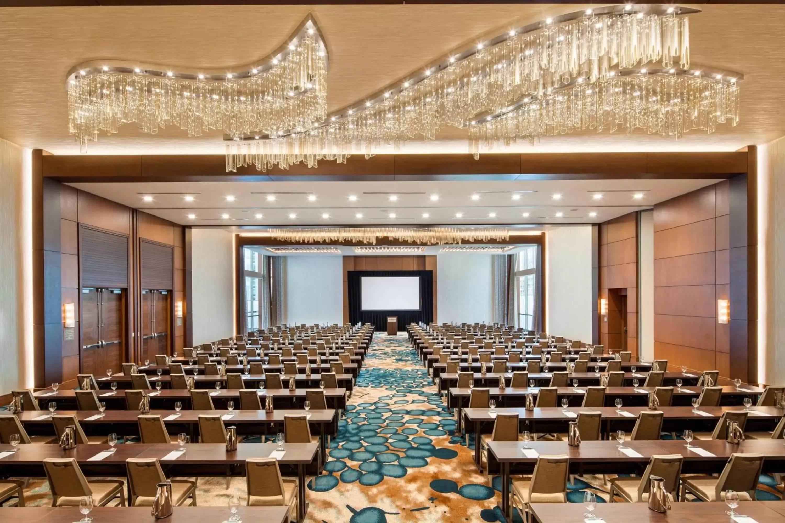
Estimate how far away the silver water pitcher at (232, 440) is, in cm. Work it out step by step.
Edge pixels: (231, 426), (231, 451)
Real size ~ 24.2 cm
Apparent size = 451 - 426 = 25 px
Focal length ~ 500 px
Distance = focal length * real size / apparent size = 500 * 24.2 / 25 = 484.0 cm
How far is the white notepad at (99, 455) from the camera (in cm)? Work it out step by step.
Edge pixels: (86, 460), (115, 452)
Real size ~ 27.6 cm
Apparent size = sqrt((115 - 86)**2 + (460 - 452)**2) = 30 px
Distance = focal length * real size / apparent size = 500 * 27.6 / 30 = 460.0 cm
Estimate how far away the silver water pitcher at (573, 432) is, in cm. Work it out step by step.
Edge pixels: (574, 421), (574, 446)
Real size ~ 24.7 cm
Apparent size = 446 - 421 = 25 px
Distance = focal length * real size / apparent size = 500 * 24.7 / 25 = 494.0 cm
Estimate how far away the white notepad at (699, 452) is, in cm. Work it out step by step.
Edge pixels: (688, 446), (712, 457)
Real size ~ 24.3 cm
Apparent size = sqrt((712 - 688)**2 + (457 - 446)**2) = 26 px
Distance = focal length * real size / apparent size = 500 * 24.3 / 26 = 467.3 cm
